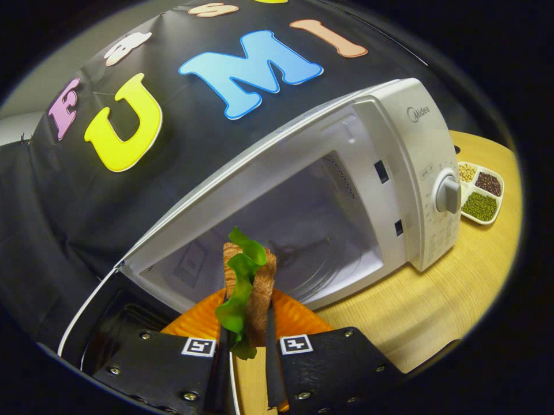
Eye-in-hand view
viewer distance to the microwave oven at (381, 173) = 13.7 cm.
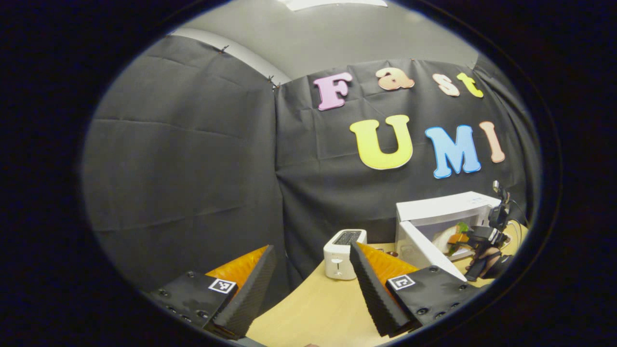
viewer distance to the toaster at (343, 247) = 47.7 cm.
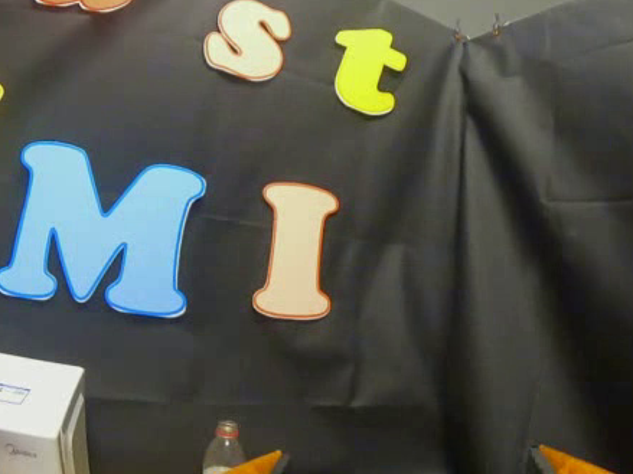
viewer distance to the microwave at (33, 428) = 36.8 cm.
